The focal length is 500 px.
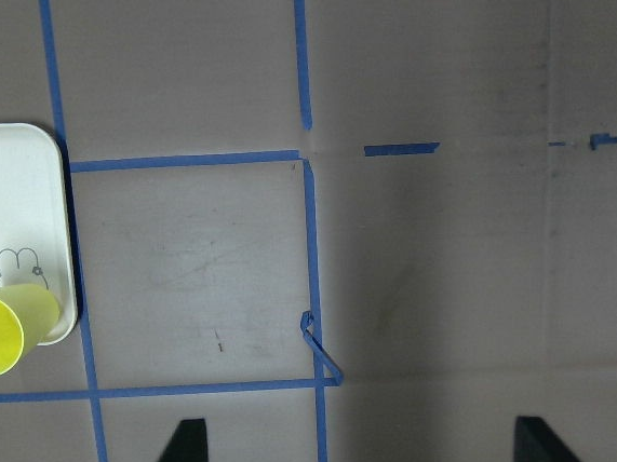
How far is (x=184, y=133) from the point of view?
0.49 m

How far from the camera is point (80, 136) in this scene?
1.633ft

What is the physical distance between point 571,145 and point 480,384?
26.4 cm

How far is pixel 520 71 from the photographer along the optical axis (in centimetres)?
47.7

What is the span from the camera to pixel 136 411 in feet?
1.77

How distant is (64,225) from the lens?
50.5 cm

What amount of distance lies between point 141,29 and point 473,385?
0.49 meters

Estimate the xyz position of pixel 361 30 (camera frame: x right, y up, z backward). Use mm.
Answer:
(50, 190, -476)

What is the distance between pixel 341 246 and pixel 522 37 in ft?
0.87

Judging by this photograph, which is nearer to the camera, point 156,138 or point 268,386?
point 156,138

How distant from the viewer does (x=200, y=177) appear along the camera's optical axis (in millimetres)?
500

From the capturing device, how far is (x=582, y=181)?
0.49 metres

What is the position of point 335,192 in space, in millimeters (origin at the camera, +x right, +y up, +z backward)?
(27, 38, -499)

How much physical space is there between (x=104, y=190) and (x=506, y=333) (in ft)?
1.43

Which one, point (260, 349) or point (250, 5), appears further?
point (260, 349)

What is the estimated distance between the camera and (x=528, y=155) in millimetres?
488

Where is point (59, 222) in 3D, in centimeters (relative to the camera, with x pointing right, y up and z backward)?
(-24.7, 0.8, -50.6)

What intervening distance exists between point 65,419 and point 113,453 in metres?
0.06

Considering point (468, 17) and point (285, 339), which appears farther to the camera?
point (285, 339)

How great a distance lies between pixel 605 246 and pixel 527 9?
0.812 feet

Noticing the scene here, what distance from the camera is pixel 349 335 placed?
1.706 feet
